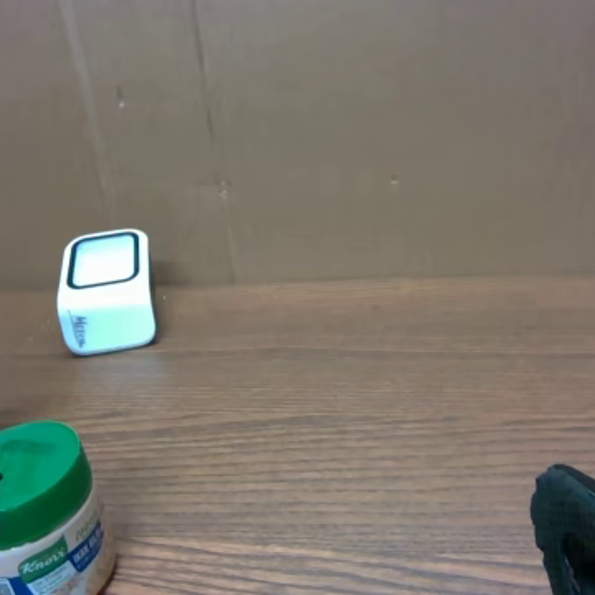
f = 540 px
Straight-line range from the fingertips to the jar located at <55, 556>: 22 cm.
